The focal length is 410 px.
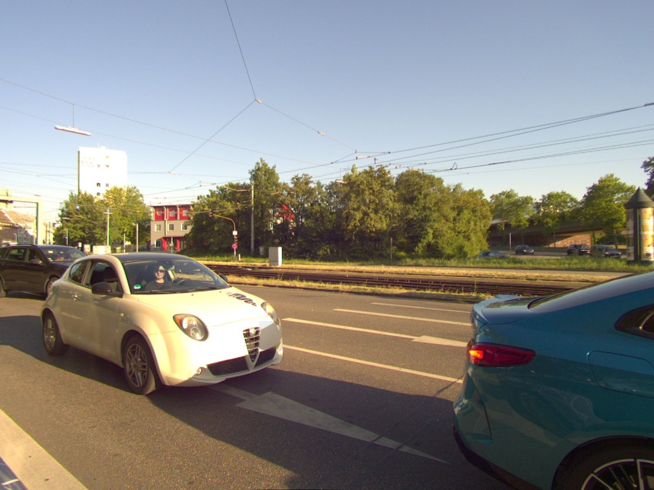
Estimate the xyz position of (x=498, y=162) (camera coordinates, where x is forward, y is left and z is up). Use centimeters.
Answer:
(2017, -821, 386)

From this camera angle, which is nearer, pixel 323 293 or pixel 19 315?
pixel 19 315

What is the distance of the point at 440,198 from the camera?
4889cm

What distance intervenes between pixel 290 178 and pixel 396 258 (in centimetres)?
1900

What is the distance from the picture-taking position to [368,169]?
51452 millimetres

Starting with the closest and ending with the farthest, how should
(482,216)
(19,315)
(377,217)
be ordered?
(19,315) → (377,217) → (482,216)

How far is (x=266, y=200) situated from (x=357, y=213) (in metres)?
20.9

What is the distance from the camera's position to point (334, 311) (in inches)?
380

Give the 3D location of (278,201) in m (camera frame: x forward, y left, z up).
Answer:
(54.31, 6.47, 5.69)

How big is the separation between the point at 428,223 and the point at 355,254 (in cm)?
910

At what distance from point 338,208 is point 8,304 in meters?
47.1

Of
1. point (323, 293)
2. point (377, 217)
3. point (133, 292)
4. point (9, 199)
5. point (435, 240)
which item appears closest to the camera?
point (133, 292)

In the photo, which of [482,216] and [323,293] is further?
[482,216]

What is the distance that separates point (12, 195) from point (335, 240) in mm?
34433

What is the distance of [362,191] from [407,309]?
124ft

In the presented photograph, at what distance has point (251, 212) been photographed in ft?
200

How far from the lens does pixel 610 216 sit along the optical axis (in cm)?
7554

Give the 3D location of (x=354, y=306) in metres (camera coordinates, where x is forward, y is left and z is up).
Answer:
(10.77, -0.71, -1.56)

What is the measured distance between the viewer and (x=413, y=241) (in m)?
50.2

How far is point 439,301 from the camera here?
474 inches

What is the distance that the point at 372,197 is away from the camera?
4807 cm

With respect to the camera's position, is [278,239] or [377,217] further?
[278,239]

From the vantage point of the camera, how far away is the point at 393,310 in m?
10.0
